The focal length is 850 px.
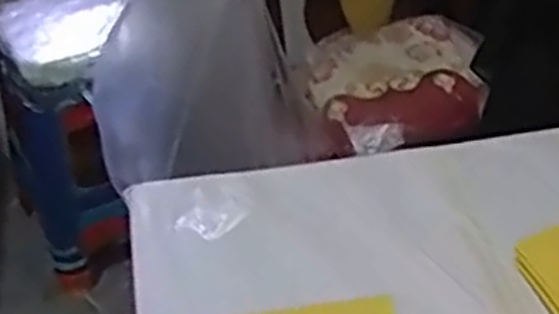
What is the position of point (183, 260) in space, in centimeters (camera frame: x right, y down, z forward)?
(-8.8, 9.7, 80.7)

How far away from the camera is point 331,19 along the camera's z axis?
155.9 centimetres

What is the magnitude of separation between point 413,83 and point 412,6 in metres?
0.276

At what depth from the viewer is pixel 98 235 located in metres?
1.932

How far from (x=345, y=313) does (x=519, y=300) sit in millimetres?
197

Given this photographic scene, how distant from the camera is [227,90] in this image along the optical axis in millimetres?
1479

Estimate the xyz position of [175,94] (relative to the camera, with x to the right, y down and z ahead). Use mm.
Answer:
(-177, -107, 1521)

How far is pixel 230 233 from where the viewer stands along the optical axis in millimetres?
825

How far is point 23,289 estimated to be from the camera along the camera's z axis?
1966mm

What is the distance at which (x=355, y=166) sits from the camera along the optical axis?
86.6cm

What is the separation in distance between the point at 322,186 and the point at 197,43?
67.7 centimetres

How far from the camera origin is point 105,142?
1.612 meters

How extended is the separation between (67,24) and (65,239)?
0.461 meters

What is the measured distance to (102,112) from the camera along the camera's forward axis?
1.594 m

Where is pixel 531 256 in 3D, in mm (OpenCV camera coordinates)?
(228, 89, 748)

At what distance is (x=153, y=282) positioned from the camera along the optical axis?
795 millimetres
